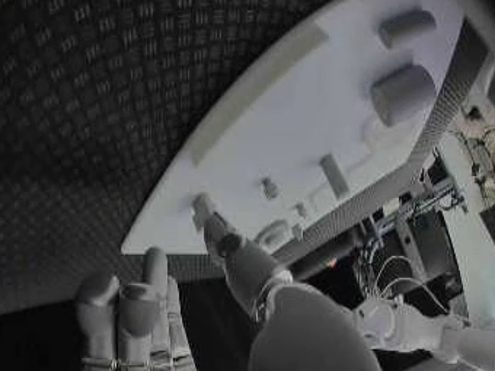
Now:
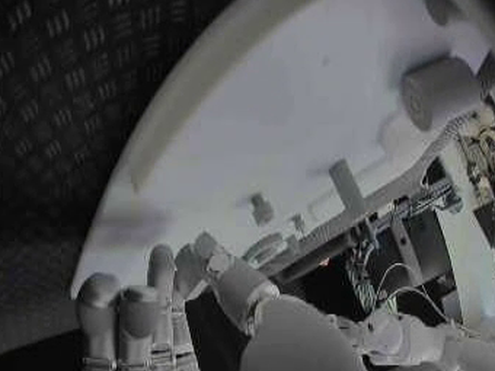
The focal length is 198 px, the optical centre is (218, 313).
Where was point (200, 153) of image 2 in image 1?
[235, 145]
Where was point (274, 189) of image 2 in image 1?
[278, 174]
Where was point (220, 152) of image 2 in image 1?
[246, 145]
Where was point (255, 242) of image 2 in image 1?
[265, 226]
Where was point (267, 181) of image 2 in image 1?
[274, 168]
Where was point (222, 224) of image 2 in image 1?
[240, 204]
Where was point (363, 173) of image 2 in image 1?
[353, 168]
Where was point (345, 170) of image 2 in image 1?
[333, 163]
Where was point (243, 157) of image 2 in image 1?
[259, 150]
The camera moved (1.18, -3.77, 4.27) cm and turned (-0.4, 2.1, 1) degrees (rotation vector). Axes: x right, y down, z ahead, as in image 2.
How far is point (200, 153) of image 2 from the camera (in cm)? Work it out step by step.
Same point in image 1: (235, 145)
Lens distortion: too large to triangulate
Depth by eye ~ 6.3 cm
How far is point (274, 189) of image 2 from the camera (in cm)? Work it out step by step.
Same point in image 1: (278, 174)
Lens distortion: too large to triangulate
Depth by eye ~ 11.8 cm
